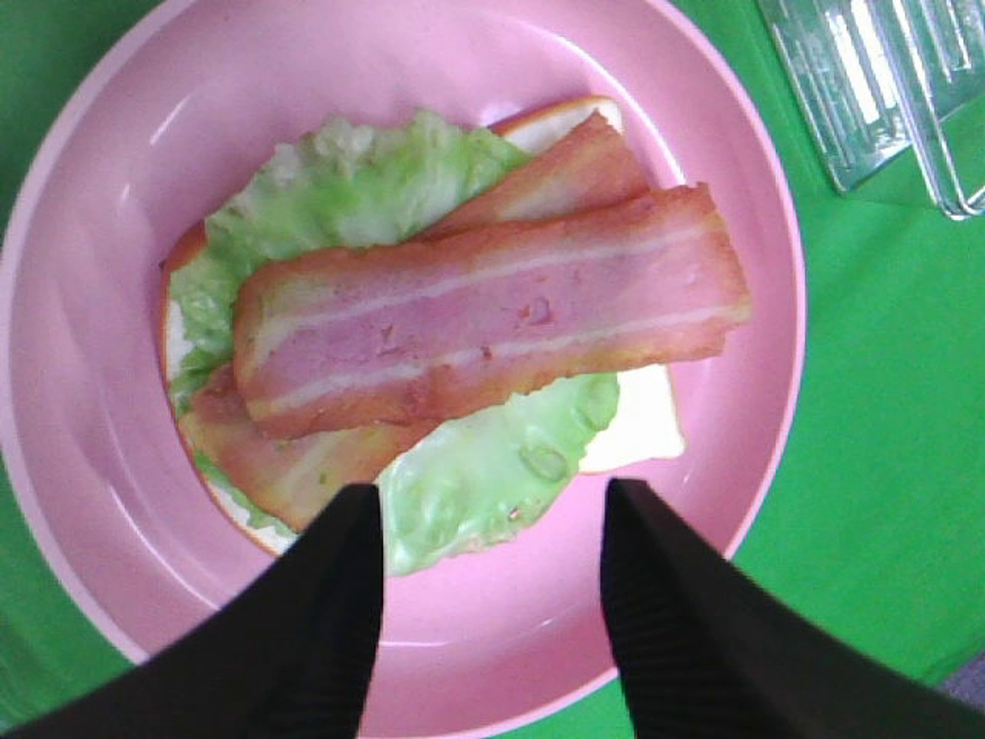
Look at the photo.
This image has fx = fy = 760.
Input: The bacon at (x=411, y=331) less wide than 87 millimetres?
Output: yes
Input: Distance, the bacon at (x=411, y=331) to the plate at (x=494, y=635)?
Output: approx. 101 millimetres
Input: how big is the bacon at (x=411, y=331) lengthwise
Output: approx. 137 millimetres
